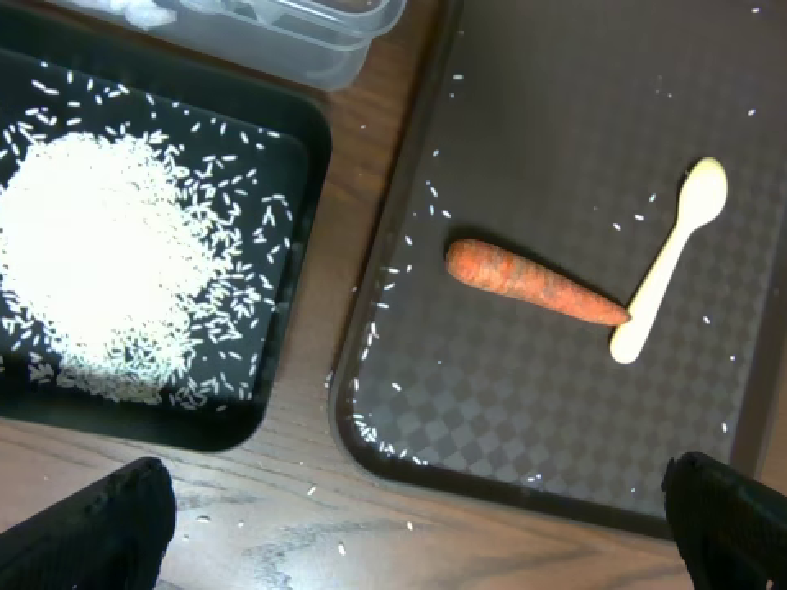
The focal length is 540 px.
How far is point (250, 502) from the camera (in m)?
0.303
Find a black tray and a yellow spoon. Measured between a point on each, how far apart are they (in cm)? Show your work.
Black tray: pixel (584, 95), depth ≈ 35.3 cm
Yellow spoon: pixel (704, 190), depth ≈ 37.1 cm
Gap in the image plane ≈ 10.8 cm
Depth gap = 37.1 − 35.3 = 1.8 cm
Distance = √(gap in the image plane² + depth gap²) = √(10.8² + 1.8²) = 10.9 cm
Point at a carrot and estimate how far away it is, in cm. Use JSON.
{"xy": [486, 267], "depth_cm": 30.9}
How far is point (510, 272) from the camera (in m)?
0.314
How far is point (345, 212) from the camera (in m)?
0.318
